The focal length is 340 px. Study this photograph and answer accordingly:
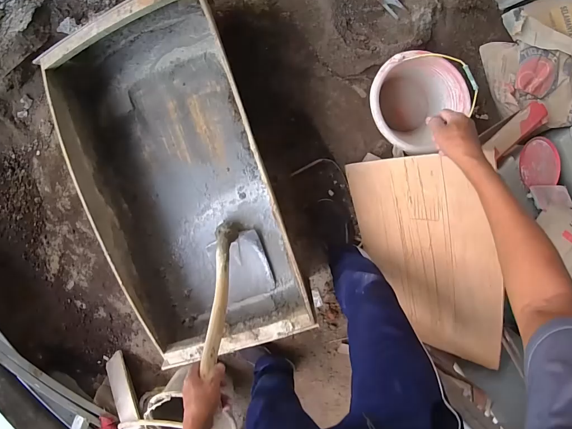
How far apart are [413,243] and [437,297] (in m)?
0.164

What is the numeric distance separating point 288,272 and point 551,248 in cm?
82.5

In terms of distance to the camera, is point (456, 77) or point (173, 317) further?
point (173, 317)

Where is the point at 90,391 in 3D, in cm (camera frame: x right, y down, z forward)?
(-91.6, 75.9, 122.6)

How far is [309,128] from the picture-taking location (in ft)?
3.461

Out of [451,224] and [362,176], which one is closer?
[451,224]

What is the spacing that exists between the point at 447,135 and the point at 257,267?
2.417 ft

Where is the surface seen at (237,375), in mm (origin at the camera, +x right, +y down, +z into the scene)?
(-201, 623, 1236)

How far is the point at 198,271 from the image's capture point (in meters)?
1.078

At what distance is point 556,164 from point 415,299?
632mm

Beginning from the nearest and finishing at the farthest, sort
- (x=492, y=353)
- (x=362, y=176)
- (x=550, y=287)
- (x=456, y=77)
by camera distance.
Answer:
1. (x=550, y=287)
2. (x=492, y=353)
3. (x=456, y=77)
4. (x=362, y=176)

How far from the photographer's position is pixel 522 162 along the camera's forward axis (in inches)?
32.74

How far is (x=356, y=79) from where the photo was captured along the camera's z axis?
0.995 m

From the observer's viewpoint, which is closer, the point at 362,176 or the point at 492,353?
the point at 492,353

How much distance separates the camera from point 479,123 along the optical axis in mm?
997

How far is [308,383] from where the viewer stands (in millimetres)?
1247

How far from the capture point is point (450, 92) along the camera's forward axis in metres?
0.873

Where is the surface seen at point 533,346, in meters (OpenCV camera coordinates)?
(0.249, 0.126, 0.260)

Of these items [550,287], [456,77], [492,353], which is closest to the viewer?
[550,287]

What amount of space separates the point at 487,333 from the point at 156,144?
1062mm

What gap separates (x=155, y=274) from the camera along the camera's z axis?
42.11 inches

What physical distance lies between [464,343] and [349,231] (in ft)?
1.632

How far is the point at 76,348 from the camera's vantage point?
116.6 cm
